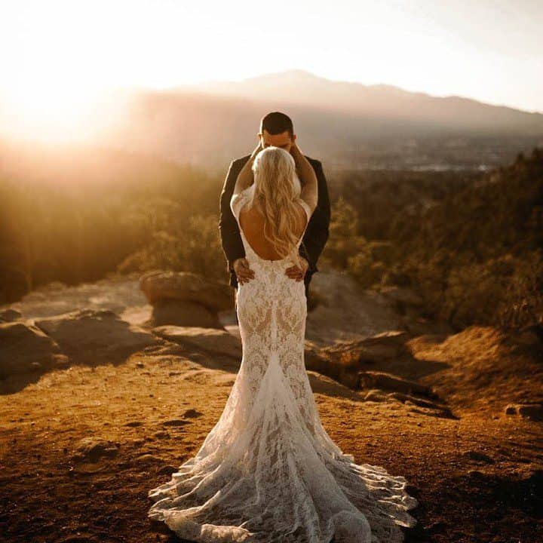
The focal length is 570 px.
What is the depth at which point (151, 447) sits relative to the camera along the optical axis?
4.80 m

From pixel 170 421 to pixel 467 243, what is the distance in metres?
35.0

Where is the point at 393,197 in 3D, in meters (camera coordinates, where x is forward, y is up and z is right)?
(74.94, 9.75, 15.98)

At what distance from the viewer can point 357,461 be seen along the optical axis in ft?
15.1

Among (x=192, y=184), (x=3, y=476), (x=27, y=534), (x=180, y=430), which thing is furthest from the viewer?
(x=192, y=184)

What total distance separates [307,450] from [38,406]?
4.09m

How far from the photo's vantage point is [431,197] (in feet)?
251

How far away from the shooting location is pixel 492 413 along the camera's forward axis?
24.2 feet

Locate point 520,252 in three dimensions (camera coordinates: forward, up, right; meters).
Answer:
(30.94, 1.04, 13.50)

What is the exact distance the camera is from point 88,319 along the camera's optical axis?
1006 cm

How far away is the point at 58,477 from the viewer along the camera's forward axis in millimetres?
4227

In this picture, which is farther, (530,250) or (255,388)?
(530,250)

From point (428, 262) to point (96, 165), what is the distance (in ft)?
150

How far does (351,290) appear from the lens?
952 inches

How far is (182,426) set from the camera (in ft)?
18.0

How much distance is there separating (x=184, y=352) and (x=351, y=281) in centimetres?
1774

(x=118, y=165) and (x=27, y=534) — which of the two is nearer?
(x=27, y=534)

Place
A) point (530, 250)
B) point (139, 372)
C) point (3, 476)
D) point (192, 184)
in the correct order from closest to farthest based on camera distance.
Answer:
1. point (3, 476)
2. point (139, 372)
3. point (530, 250)
4. point (192, 184)

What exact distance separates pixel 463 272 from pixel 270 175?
726 inches

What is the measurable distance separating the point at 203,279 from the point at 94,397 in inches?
229

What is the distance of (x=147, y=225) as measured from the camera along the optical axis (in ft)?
111

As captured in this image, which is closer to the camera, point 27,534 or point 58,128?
point 27,534

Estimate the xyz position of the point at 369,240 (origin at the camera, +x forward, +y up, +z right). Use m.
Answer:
(53.03, 2.84, 9.07)
